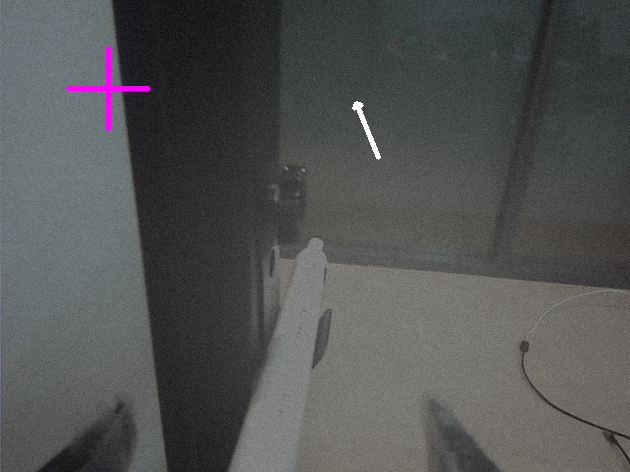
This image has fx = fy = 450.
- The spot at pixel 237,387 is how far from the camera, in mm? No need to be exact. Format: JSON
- {"answer_mm": 136}
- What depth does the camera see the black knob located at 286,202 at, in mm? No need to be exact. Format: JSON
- {"answer_mm": 120}
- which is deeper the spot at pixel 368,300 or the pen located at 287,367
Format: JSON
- {"answer": "spot at pixel 368,300"}
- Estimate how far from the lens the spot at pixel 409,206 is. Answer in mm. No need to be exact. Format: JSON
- {"answer_mm": 1747}
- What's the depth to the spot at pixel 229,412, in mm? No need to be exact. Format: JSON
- {"answer_mm": 141}
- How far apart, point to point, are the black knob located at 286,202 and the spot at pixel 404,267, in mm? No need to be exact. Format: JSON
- {"answer_mm": 1815}
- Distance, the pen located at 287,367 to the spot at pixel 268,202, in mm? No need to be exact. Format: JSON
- {"answer_mm": 49}
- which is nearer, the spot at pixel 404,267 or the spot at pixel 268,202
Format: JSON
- {"answer": "spot at pixel 268,202"}
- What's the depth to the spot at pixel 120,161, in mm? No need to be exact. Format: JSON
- {"answer_mm": 126}
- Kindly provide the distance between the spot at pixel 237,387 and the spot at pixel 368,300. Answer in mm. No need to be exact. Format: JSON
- {"answer_mm": 1588}
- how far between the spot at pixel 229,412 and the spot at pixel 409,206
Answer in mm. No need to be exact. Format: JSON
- {"answer_mm": 1659}
